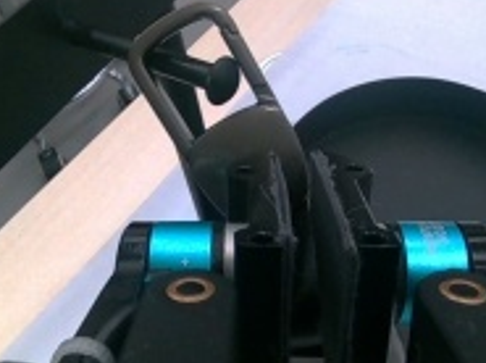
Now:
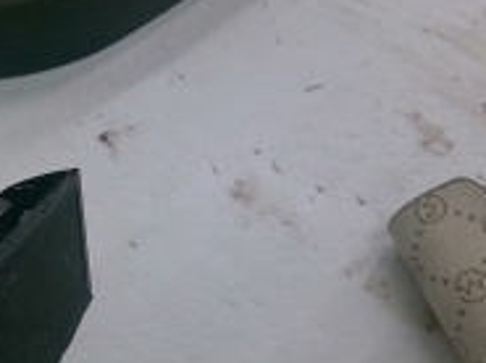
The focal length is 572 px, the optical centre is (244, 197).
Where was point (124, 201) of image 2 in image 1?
out of view
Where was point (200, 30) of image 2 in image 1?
out of view
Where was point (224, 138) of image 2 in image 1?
out of view
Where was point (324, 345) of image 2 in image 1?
out of view
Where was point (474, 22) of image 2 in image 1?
out of view
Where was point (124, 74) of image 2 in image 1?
out of view
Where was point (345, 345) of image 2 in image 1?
out of view
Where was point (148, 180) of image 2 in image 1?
out of view
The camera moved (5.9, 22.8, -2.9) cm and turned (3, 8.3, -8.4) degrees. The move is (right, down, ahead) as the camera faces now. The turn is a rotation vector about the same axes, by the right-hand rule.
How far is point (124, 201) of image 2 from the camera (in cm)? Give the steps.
Same point in image 1: out of view, so can't triangulate
Depth by eye ≈ 18.0 cm
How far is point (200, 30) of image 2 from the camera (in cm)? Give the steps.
Same point in image 1: out of view, so can't triangulate
Depth by eye ≈ 23.5 cm
